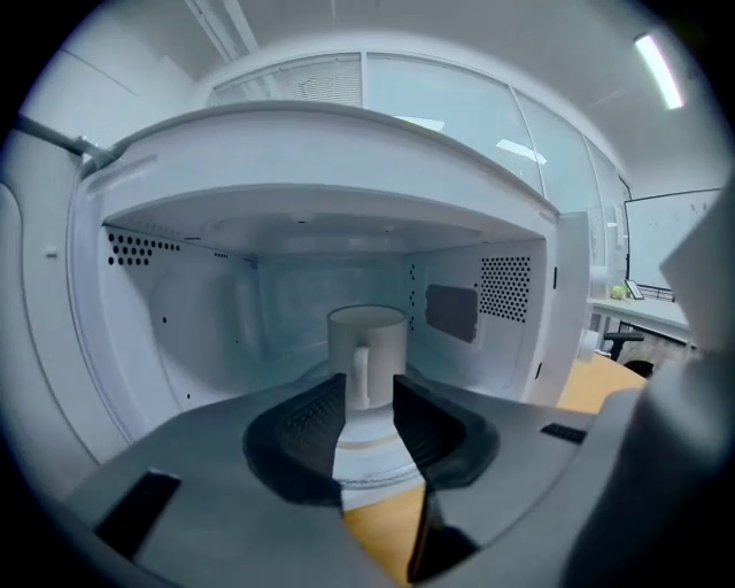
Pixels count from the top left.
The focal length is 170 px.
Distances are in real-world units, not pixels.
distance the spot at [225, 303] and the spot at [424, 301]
300 mm
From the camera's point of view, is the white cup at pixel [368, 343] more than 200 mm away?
no
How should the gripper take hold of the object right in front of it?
Grip the handle and keep it upright.
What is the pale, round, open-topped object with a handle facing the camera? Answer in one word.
Mug
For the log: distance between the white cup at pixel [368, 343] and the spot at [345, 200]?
113 mm
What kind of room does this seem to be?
It looks like an office or lab with glass partitions and bright ceiling lights.
